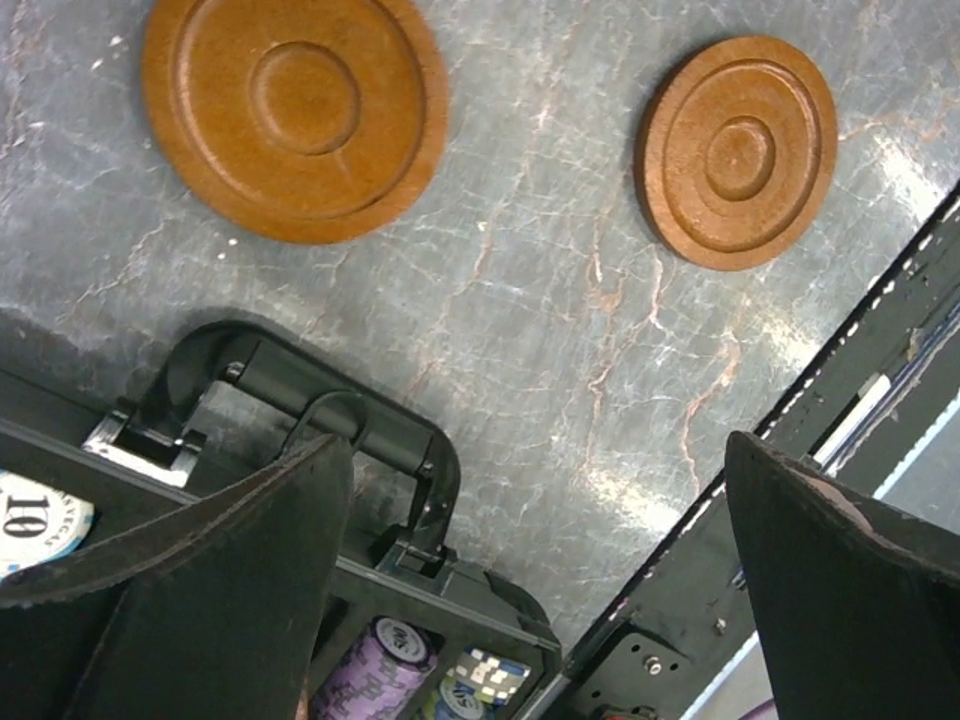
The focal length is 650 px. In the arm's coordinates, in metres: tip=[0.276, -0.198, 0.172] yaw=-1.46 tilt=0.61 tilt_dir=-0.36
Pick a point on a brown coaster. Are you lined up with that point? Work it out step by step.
Brown coaster: at (296, 89)
Going straight down, the gripper lands at: (428, 287)
Error right in the picture ≈ -0.046 m
Error up in the picture ≈ 0.083 m
Picture right, in the arm's axes = (cos(yaw), sin(yaw)) = (cos(-1.46), sin(-1.46)) = (0.111, -0.994)
Picture up, in the arm's axes = (-sin(yaw), cos(yaw)) = (0.994, 0.111)
Move = error right × picture right + error up × picture up = -0.046 × (0.111, -0.994) + 0.083 × (0.994, 0.111) = (0.077, 0.055) m
Goal = tip + move = (0.276, -0.198) + (0.077, 0.055) = (0.353, -0.143) m
Length of the move = √(0.077² + 0.055²) = 0.095 m
Lined up (within 0.02 m)? 0.095 ≥ 0.02, so no
